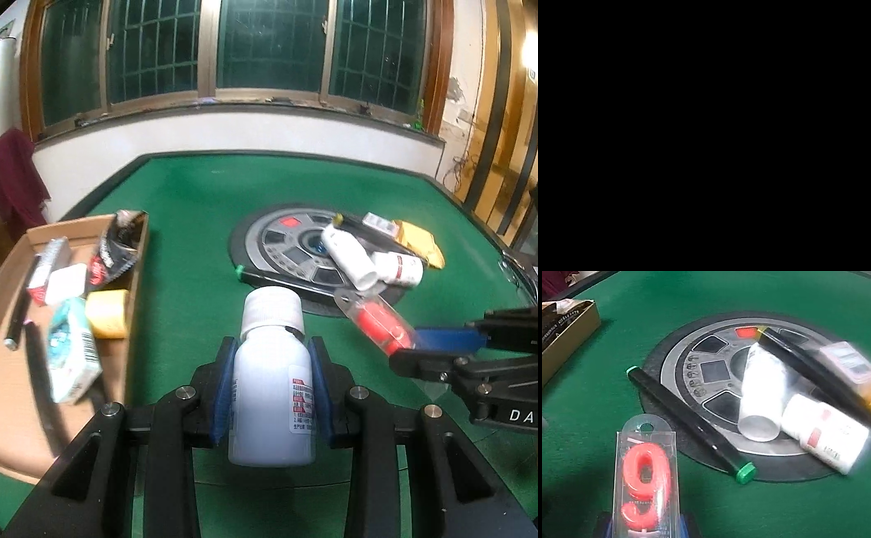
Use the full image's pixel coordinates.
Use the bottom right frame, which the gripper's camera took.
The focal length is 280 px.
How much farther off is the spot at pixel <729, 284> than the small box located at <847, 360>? 0.205 m
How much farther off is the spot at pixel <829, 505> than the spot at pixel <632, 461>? 0.035 m
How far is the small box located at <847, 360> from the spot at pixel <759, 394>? 0.085 m
